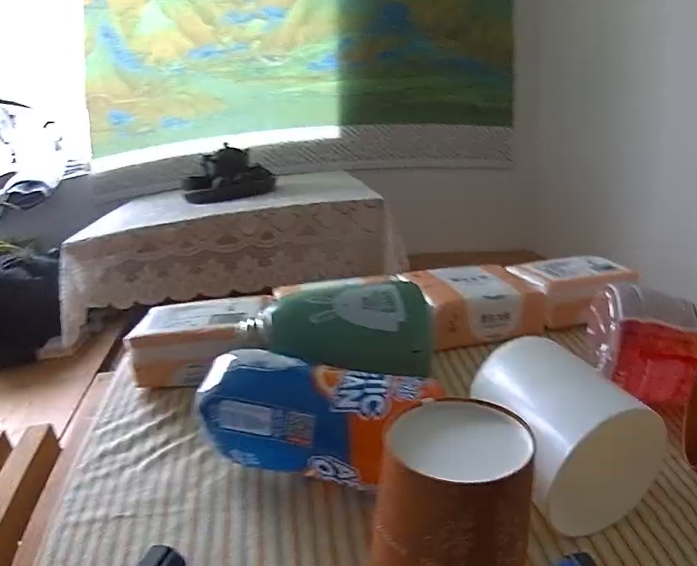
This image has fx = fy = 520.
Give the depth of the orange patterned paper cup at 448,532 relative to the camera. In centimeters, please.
About 14.8 centimeters from the camera.
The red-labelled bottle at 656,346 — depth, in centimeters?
The camera is 28.8 centimeters from the red-labelled bottle at 656,346.
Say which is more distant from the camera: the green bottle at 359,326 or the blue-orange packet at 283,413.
It would be the green bottle.
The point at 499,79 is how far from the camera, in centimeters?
Around 170.2 centimeters.
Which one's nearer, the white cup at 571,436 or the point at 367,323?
The white cup at 571,436 is nearer the lens.
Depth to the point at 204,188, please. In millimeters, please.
It's about 1249 millimeters away.
